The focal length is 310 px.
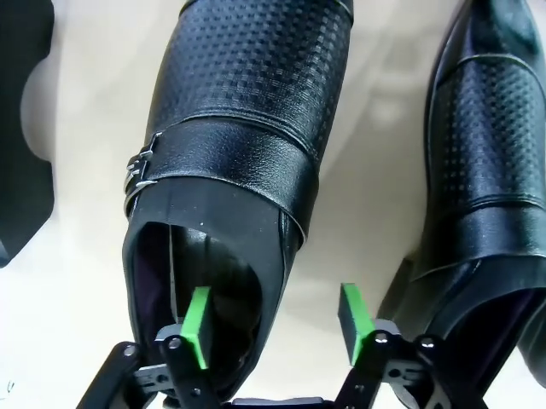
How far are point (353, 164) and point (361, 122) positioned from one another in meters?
0.026

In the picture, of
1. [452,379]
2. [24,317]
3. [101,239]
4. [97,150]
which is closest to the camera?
[452,379]

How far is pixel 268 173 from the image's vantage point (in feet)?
0.347

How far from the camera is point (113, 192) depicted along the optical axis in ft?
0.638

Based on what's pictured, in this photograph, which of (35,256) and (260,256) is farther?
(35,256)

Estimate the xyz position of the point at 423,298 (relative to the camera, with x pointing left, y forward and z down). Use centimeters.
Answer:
(-7.3, 13.5, 4.3)

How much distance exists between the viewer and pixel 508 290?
0.095 m

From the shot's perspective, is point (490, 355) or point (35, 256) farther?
point (35, 256)

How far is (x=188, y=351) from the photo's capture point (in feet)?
0.297

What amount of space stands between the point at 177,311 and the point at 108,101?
136 mm

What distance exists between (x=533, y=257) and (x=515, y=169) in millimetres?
41

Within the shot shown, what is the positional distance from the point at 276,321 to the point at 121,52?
0.215 meters

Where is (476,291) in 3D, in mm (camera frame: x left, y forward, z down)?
(-83, 105, 34)

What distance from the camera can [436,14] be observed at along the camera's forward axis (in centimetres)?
14.1

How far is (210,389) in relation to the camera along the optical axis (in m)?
0.077

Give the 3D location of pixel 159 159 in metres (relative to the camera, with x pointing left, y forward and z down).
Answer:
(0.041, 0.107, -0.018)

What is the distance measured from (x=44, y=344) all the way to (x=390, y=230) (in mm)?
379

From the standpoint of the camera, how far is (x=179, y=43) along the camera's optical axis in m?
0.127

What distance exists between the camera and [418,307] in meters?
0.139

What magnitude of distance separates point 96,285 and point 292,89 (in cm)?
21.8

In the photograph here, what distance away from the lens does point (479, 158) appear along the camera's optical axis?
0.121 metres

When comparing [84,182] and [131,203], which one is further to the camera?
[84,182]

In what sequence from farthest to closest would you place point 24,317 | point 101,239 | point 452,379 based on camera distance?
point 24,317
point 101,239
point 452,379
